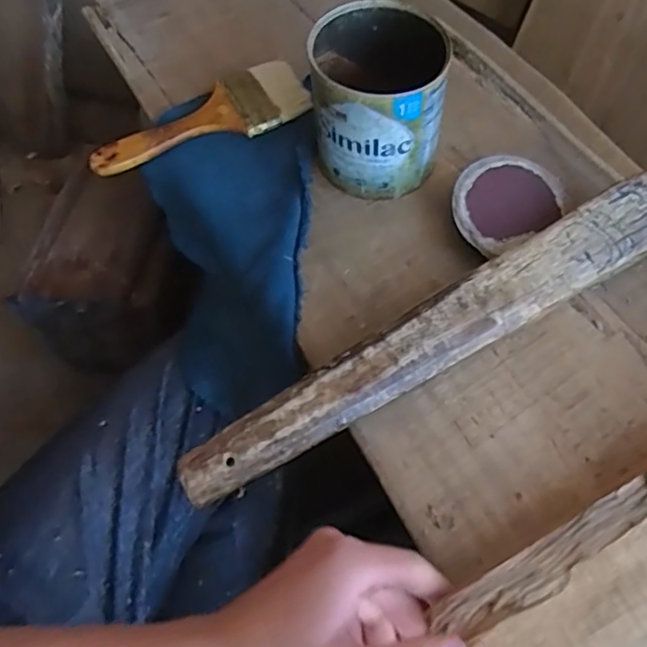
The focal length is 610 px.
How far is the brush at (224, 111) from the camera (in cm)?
51.8
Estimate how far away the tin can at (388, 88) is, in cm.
47.2
